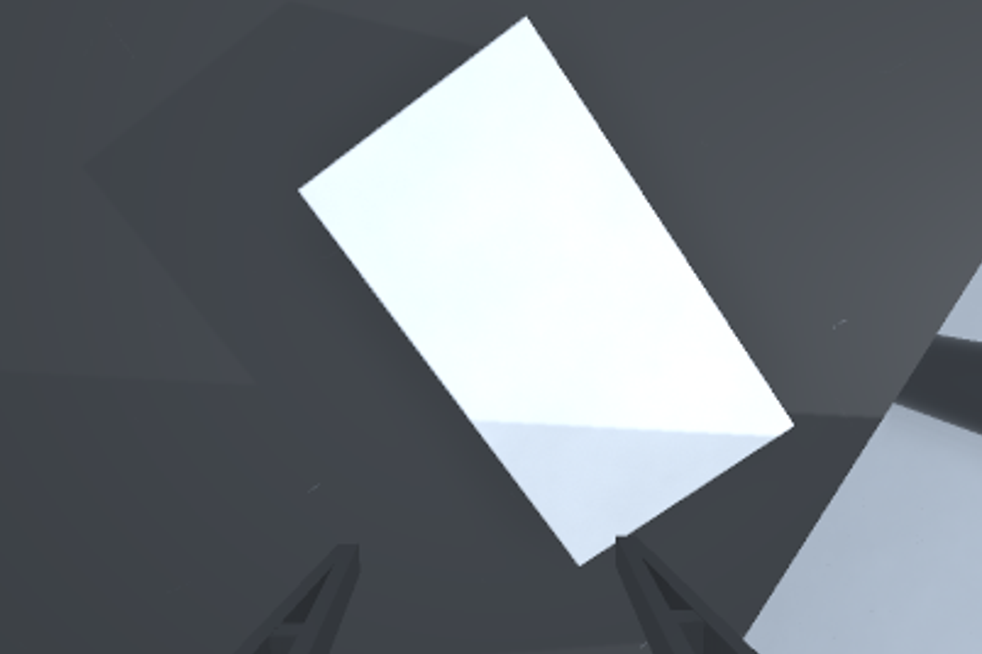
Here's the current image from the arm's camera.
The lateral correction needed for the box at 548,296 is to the right.
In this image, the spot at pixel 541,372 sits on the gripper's right.
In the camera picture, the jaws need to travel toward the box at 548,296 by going up.
